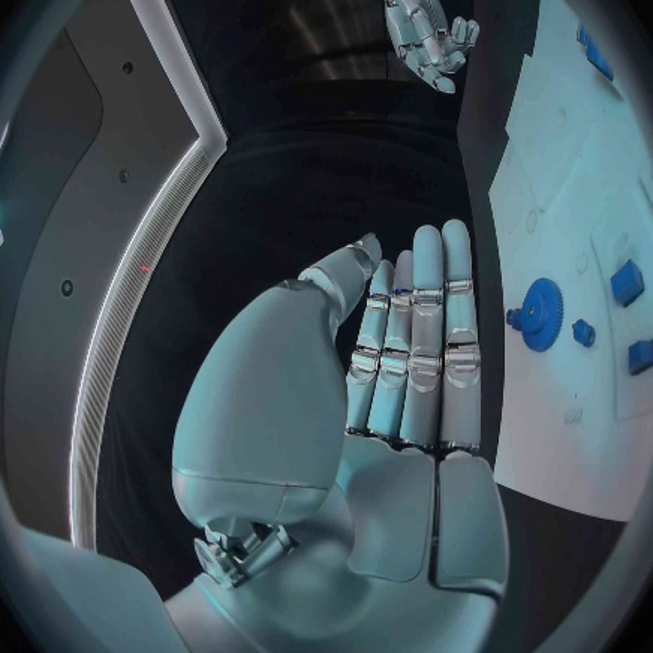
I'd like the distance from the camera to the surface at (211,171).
about 135.0 centimetres
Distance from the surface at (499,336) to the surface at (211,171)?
about 197.2 centimetres
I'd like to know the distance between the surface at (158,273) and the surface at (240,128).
about 127.3 centimetres
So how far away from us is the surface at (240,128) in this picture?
about 140.1 centimetres
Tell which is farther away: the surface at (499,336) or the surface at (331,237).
the surface at (331,237)
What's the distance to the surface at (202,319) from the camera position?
about 82.5 centimetres
